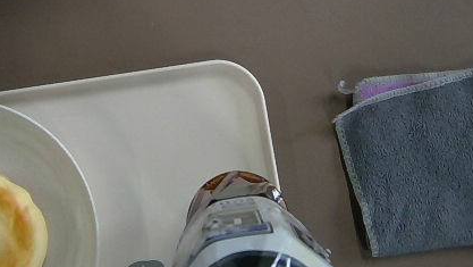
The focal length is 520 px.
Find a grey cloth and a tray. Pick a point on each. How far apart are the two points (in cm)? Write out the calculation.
Grey cloth: pixel (428, 140), depth: about 38.7 cm
Tray: pixel (149, 134), depth: about 38.6 cm
Offset in the image plane: about 20.6 cm
Depth offset = 38.7 - 38.6 = 0.1 cm
Total distance = sqrt(offset in the image plane^2 + depth offset^2) = sqrt(20.6^2 + 0.1^2) = 20.6 cm
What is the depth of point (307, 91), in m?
0.40
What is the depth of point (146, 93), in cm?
39.1
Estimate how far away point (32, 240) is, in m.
0.34
